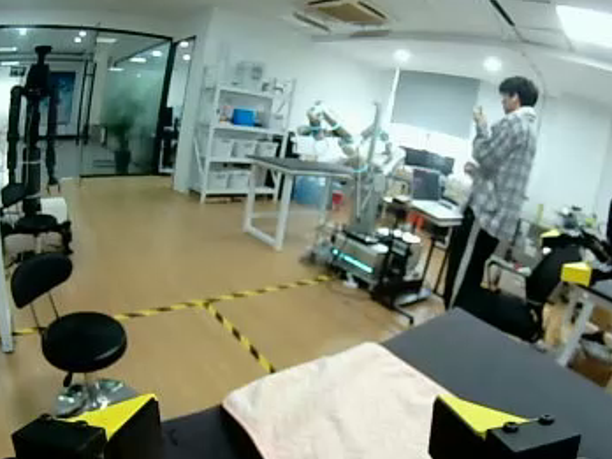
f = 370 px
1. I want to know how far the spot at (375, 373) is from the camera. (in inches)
21.1 in
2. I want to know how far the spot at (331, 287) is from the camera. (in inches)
98.4 in
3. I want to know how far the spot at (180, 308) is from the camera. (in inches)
73.3 in
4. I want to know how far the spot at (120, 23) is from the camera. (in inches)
130.7 in
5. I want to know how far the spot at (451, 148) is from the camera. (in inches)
173.5 in
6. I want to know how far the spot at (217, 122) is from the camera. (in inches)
138.8 in
